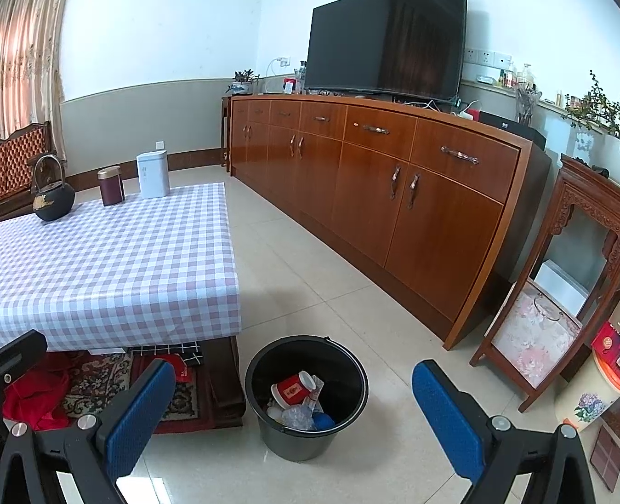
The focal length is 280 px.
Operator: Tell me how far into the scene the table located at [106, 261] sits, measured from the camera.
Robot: About 41cm.
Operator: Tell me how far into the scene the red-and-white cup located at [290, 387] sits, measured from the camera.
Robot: About 55cm.
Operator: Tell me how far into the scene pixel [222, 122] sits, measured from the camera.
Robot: About 261cm.
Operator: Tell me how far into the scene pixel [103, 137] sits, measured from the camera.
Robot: About 206cm.
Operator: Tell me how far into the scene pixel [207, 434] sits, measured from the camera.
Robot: About 56cm.
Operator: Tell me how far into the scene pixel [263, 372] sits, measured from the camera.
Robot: About 56cm.
